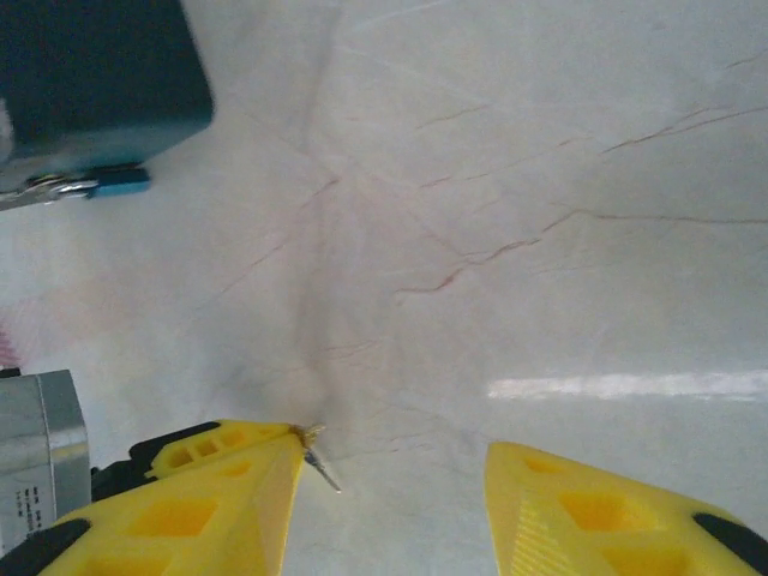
alignment offset from the tool axis to the blue padlock at <118, 183>:
Left: 12.9 centimetres; up: 1.8 centimetres.
depth to the blue padlock at <118, 183>:
22.8 centimetres.
